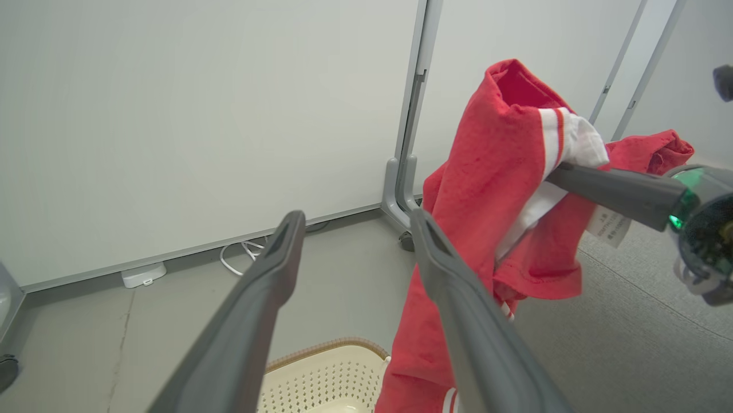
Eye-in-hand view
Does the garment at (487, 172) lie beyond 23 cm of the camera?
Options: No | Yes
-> No
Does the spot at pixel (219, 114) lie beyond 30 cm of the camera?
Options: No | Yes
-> Yes
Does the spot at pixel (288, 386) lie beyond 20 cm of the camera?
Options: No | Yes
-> Yes
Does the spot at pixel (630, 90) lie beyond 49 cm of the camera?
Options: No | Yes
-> Yes
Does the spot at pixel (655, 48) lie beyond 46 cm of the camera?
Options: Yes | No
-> Yes
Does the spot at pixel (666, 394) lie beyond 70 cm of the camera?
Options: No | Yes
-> No
